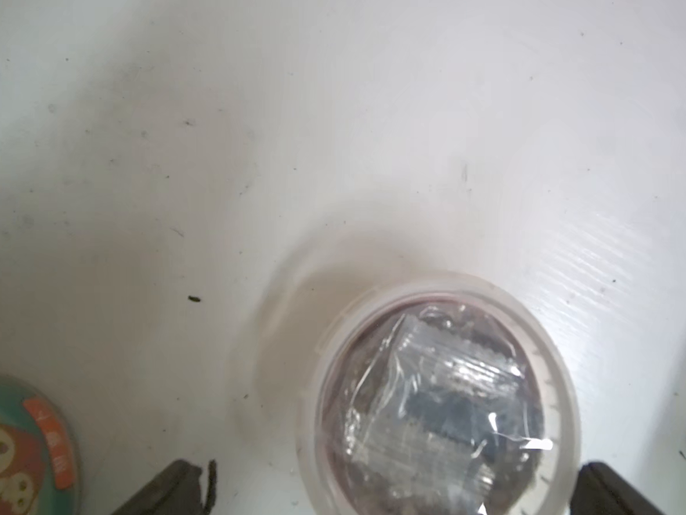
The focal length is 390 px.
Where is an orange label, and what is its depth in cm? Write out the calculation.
Pixel: (38, 409)
Opposite edges: (35, 397), (71, 485)
Size in pixels = sqrt((71 - 35)^2 + (485 - 397)^2) = 95 px
Physical size ≈ 3.1 cm
Distance = focal length * physical size / size in pixels = 390 * 3.1 / 95 = 12.7 cm
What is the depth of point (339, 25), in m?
0.172
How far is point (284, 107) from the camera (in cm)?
16.4
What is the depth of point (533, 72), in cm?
17.6
